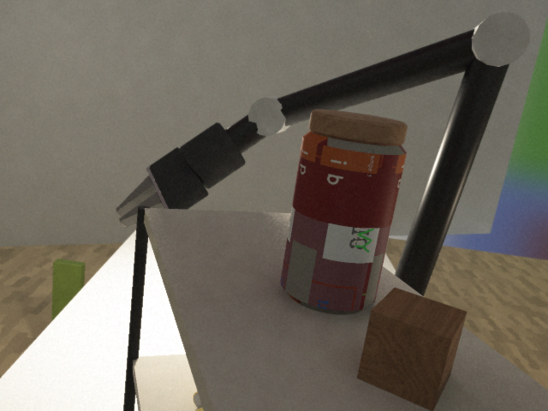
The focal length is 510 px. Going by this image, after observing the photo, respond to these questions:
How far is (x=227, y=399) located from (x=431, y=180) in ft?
1.408

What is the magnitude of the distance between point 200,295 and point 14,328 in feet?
8.479

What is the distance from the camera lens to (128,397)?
60.1cm

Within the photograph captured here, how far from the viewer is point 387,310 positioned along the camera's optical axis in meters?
0.283

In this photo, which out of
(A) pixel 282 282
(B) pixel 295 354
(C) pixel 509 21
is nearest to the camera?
(B) pixel 295 354

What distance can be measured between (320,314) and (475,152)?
1.089 feet

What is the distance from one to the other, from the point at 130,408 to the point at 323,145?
443 mm

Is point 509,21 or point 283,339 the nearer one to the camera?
point 283,339

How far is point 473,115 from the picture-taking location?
0.572 m

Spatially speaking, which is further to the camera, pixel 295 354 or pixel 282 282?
pixel 282 282

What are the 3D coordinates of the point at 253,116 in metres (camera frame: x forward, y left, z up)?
(0.724, 0.030, 0.128)

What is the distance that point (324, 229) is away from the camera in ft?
1.137

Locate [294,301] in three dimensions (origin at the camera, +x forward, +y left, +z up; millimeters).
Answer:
(376, -15, -71)

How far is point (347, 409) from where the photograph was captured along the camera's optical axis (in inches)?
10.34

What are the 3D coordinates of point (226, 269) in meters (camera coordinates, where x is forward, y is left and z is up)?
(0.417, 0.039, -0.053)

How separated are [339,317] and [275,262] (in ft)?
0.329

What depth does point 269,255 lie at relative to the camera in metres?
0.462

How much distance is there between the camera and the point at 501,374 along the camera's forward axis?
0.320m

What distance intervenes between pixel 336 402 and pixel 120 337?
81.4cm

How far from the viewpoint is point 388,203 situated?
13.75 inches

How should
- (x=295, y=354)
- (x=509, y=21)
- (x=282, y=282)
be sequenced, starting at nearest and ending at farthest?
(x=295, y=354), (x=282, y=282), (x=509, y=21)

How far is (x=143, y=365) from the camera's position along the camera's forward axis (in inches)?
22.91
